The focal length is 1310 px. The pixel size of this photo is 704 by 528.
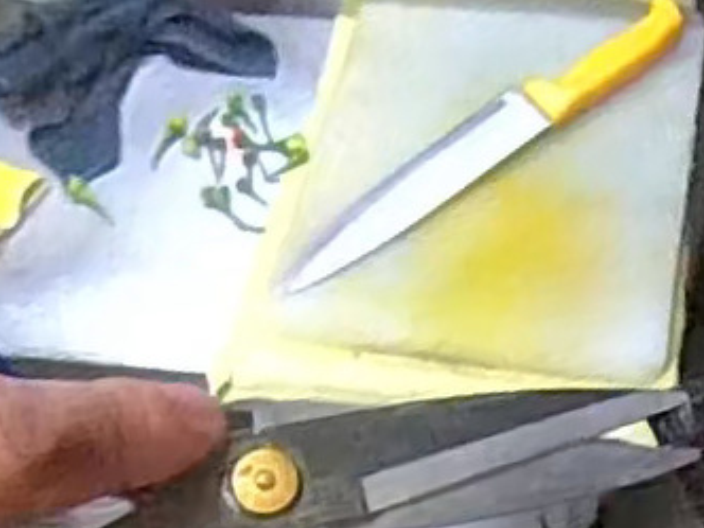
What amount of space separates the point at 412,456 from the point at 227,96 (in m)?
0.687

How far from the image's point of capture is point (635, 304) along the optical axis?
72.5 cm

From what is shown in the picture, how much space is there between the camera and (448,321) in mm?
742

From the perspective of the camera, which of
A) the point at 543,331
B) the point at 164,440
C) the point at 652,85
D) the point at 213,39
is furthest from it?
the point at 213,39

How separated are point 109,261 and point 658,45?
36.4 centimetres

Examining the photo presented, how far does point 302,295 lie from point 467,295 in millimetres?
96

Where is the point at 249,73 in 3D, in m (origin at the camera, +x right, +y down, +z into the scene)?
(-0.066, -0.125, 0.886)

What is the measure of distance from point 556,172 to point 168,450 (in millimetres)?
617

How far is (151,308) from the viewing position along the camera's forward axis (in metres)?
0.766

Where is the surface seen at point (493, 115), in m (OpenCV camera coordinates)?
(0.088, -0.092, 0.817)

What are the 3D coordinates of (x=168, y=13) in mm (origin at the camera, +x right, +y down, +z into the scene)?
(-122, -168, 916)

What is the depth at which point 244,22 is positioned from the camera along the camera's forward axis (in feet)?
2.982

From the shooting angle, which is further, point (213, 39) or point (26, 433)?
point (213, 39)

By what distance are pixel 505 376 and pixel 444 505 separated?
0.512 metres

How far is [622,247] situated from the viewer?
74.5 centimetres

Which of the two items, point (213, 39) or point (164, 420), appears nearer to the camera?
point (164, 420)

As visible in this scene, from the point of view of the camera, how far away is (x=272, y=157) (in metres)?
0.837

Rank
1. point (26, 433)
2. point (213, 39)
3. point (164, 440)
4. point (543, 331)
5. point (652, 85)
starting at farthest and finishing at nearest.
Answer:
point (213, 39) → point (652, 85) → point (543, 331) → point (164, 440) → point (26, 433)

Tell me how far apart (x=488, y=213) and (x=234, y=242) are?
0.152 metres

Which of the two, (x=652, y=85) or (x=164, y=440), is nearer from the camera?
(x=164, y=440)

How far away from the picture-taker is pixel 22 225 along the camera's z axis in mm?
814

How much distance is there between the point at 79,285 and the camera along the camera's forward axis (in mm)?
779

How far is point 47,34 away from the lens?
0.902m
